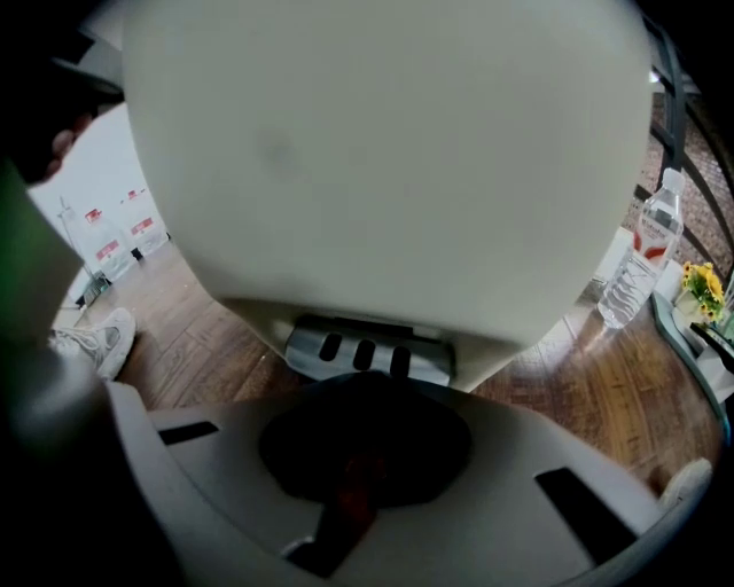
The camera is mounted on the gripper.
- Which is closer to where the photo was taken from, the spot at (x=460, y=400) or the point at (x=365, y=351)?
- The spot at (x=460, y=400) is closest.
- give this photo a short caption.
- wrist camera view over a wooden floor
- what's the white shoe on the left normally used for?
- it's worn on the foot to protect it while walking.
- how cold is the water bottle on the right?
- can't tell from a photo
